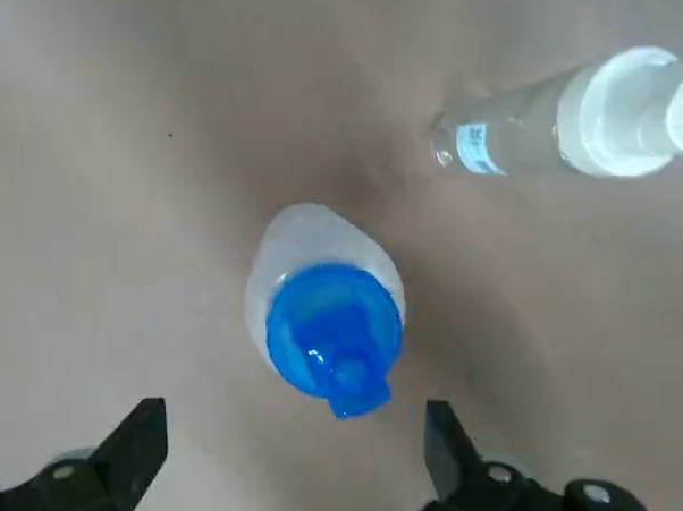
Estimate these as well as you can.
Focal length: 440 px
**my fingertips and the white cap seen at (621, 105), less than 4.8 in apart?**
No.

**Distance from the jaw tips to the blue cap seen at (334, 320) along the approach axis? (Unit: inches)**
1.4 in.

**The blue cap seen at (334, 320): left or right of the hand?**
Right.

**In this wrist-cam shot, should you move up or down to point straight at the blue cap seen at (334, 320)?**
Up.

